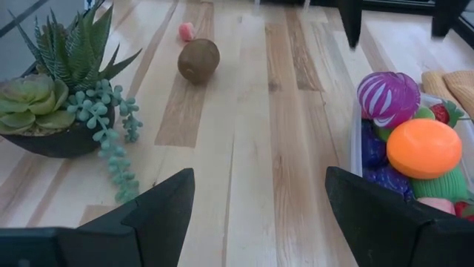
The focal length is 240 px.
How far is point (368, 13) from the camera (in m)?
0.53
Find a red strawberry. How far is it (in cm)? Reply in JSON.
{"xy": [448, 114], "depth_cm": 25.2}
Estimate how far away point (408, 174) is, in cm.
20.4
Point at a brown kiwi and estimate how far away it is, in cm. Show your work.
Pixel: (200, 55)
Edges: (186, 79), (211, 40)
Apparent size = √((211 - 186)² + (79 - 40)²) = 46 px
True size ≈ 6.4 cm
Depth = focal length × true size / apparent size = 240 × 6.4 / 46 = 33.4 cm
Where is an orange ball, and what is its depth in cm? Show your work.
Pixel: (424, 143)
Edges: (424, 119), (424, 179)
Apparent size = 179 - 119 = 60 px
True size ≈ 5.2 cm
Depth = focal length × true size / apparent size = 240 × 5.2 / 60 = 20.8 cm
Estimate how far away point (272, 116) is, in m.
0.31
